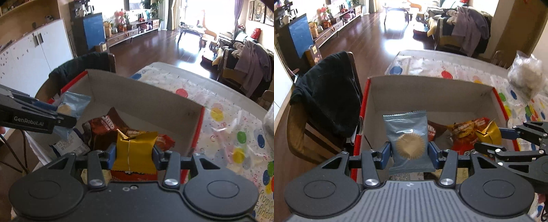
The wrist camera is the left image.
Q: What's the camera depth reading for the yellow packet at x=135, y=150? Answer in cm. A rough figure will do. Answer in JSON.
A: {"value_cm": 13}
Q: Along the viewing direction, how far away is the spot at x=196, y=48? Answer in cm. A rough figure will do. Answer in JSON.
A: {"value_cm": 266}
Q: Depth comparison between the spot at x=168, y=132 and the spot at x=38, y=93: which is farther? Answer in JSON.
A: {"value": "spot at x=38, y=93"}
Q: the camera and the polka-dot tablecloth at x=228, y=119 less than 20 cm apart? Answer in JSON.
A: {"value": false}
